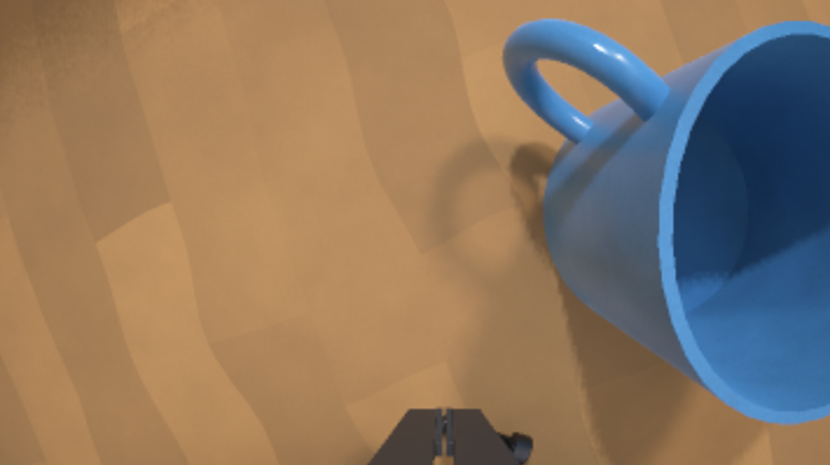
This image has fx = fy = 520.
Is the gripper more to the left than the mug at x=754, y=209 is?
yes
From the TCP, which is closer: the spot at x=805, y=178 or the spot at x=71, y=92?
the spot at x=805, y=178
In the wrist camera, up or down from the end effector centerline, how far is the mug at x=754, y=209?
up 5.6 cm
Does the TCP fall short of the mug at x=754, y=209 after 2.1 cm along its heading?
yes
